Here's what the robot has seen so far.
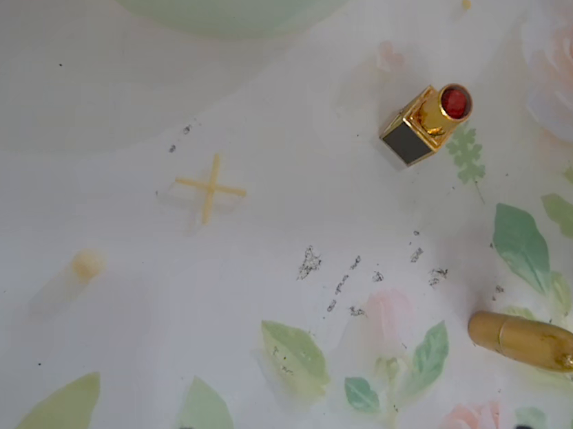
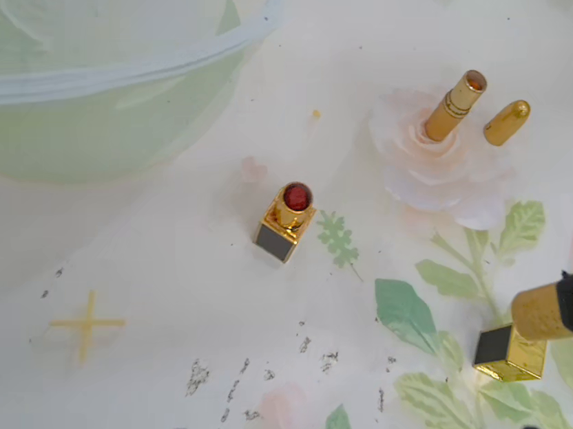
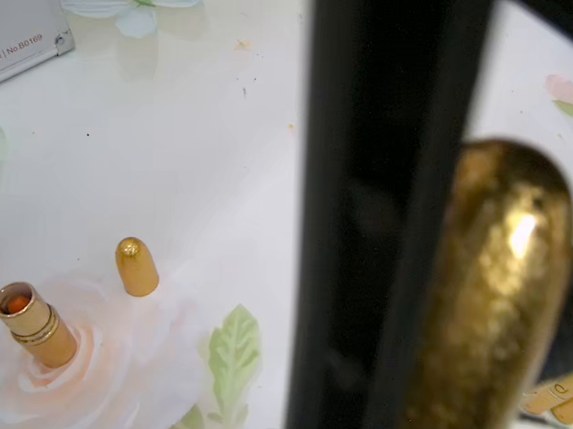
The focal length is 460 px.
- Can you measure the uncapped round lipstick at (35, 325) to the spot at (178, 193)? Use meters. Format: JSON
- {"estimate_m": 0.12}
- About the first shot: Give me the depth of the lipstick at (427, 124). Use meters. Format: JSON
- {"estimate_m": 0.20}
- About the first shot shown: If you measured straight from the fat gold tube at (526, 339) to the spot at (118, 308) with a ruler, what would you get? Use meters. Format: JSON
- {"estimate_m": 0.18}
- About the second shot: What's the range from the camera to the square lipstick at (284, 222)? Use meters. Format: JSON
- {"estimate_m": 0.24}
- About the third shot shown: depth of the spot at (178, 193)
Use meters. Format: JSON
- {"estimate_m": 0.34}
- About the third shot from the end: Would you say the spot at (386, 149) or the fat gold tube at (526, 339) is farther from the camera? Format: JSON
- {"estimate": "spot at (386, 149)"}
